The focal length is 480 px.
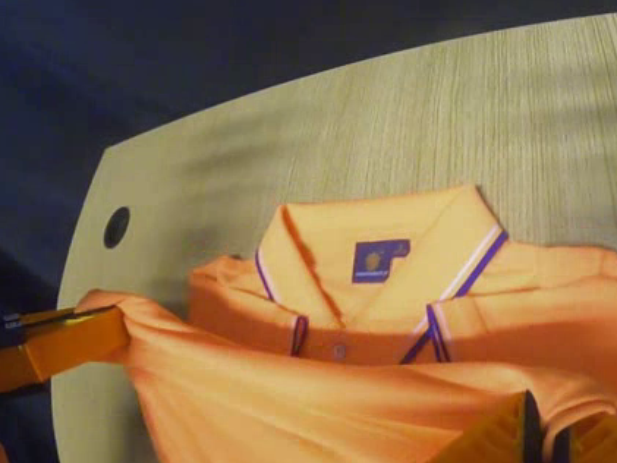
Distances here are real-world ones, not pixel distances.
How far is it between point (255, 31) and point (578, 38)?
261 mm

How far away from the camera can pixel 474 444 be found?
0.112 meters

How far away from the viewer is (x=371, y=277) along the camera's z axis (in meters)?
0.286

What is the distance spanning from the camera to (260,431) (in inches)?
10.37

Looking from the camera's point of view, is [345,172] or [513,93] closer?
[513,93]

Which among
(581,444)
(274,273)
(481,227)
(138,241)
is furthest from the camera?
(138,241)

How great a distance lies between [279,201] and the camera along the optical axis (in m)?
0.369

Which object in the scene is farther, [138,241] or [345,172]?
[138,241]

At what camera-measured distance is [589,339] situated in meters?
0.189

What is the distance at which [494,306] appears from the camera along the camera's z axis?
22.5cm

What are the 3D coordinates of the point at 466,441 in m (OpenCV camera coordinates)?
(0.037, 0.067, 0.114)

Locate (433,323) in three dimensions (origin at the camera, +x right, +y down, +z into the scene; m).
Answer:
(0.064, 0.056, 0.241)

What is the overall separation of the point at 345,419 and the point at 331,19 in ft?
1.025

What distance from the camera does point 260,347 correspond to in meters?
0.315

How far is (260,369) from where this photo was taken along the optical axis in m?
0.246

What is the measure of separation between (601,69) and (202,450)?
1.335ft

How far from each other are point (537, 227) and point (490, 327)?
0.227 ft

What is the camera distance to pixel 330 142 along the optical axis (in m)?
0.365

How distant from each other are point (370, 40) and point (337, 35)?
0.028 m

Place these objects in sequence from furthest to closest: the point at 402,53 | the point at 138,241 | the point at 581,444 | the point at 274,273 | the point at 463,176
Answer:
the point at 138,241 > the point at 402,53 > the point at 274,273 > the point at 463,176 > the point at 581,444

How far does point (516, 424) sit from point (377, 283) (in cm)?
16.7

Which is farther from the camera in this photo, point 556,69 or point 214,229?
point 214,229

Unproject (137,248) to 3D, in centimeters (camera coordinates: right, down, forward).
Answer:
(-18.7, 2.1, 47.4)
